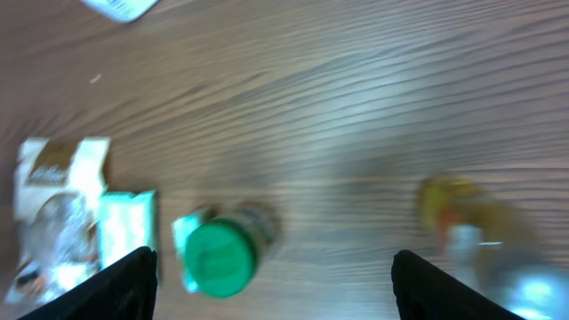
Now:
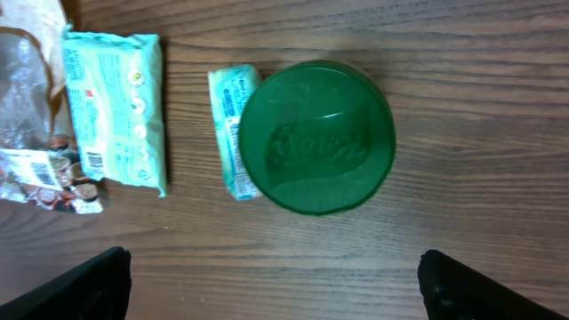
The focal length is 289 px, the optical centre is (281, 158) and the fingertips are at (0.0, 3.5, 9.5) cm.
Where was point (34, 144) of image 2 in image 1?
[75, 261]
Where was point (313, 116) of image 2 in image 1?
[215, 248]
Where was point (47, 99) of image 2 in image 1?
[85, 231]
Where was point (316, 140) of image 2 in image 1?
[217, 259]
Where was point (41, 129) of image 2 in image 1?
[80, 250]
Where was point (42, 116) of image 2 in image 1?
[82, 242]
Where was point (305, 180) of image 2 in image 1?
[215, 279]
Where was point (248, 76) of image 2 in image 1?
[196, 219]
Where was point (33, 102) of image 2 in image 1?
[77, 234]
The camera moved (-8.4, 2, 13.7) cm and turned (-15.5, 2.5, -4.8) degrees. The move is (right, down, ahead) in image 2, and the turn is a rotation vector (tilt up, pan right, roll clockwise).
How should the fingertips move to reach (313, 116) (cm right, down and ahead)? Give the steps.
In image 1: (215, 248)
Lens distortion: small
With the camera's turn undone = (215, 248) rotated by (15.5, -2.5, 4.8) degrees = (201, 162)
Shift in x = 201 − 313 = -112 px
Pixels from centre = 201 − 281 = -80 px
Depth = (focal length × move right − pixels from centre × move ahead) ÷ shift = (289 × (-8.4) − (-80) × 13.7) ÷ (-112) = (-2427.6 − (-1096)) ÷ (-112) = -1331.6 ÷ (-112) = 11.9 cm
Right of the camera = (x − centre x) × depth ÷ focal length = (313 − 281) × 11.9 ÷ 289 = 1.3 cm
Down from the camera = (y − centre y) × depth ÷ focal length = (116 − 158) × 11.9 ÷ 289 = -1.7 cm
Offset = (right, down, depth) − fingertips = (1.3, -1.7, 11.9) − (0.0, 3.5, 9.5) = (1.3, -5.2, 2.4) cm
Between the fingers? no
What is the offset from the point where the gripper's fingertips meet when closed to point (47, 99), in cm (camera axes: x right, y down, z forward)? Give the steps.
In image 1: (85, 231)
Lens distortion: small, but there's too little parallax to triangulate reliably
Depth by eye ≈ 22.6 cm
Right of the camera ≈ -18.6 cm
Down from the camera ≈ -4.7 cm
Offset = (right, down, depth) − fingertips = (-18.6, -4.7, 22.6) − (0.0, 3.5, 9.5) = (-18.6, -8.2, 13.1) cm
Between the fingers? no
